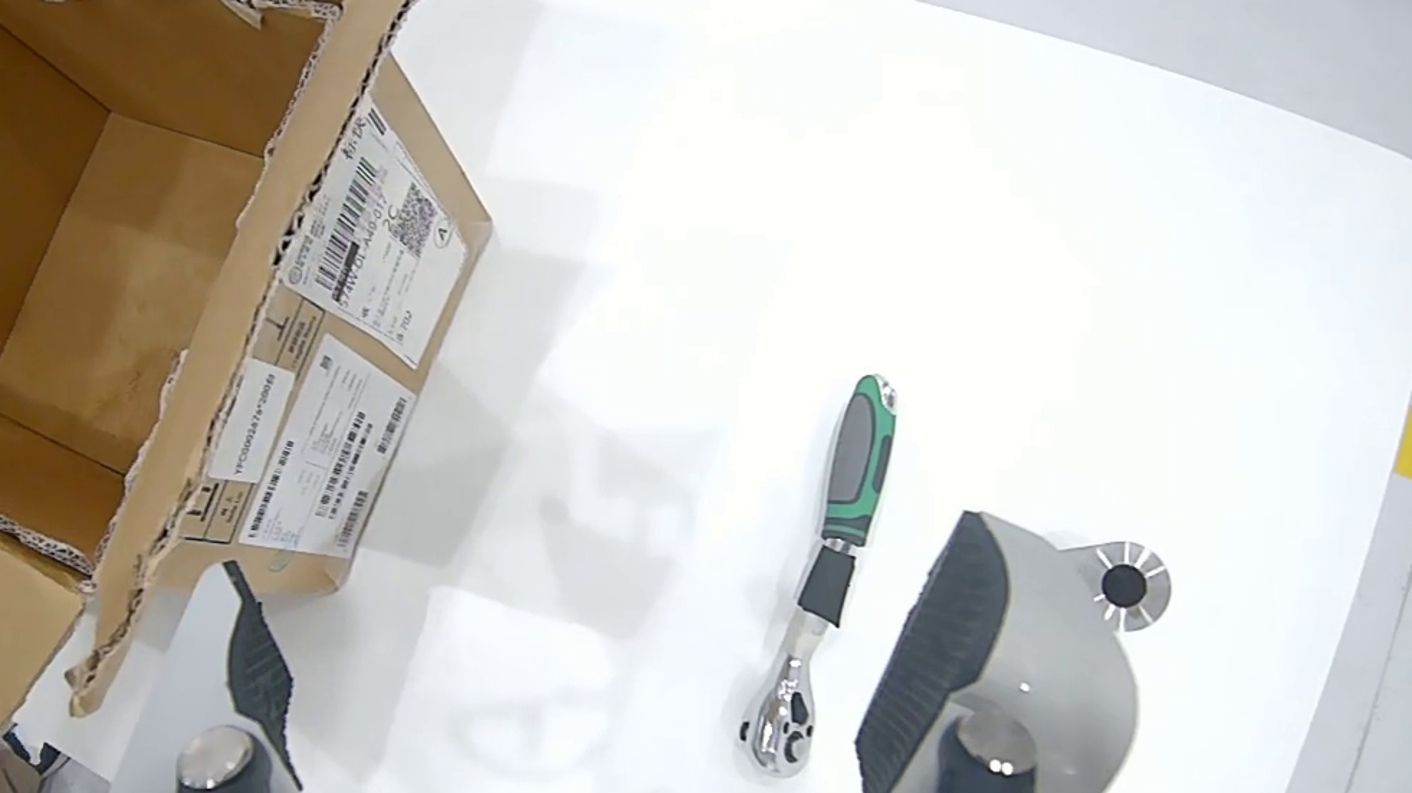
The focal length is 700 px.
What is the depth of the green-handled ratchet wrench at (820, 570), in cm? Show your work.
True span ≈ 20.2 cm
Edge pixels: (765, 773), (875, 375)
Apparent span = √((875 - 765)² + (773 - 375)²) = 413 px
Depth = focal length × true span / apparent span = 700 × 20.2 / 413 = 34.2 cm
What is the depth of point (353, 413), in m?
0.335
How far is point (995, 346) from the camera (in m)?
0.358
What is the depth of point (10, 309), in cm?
43.1
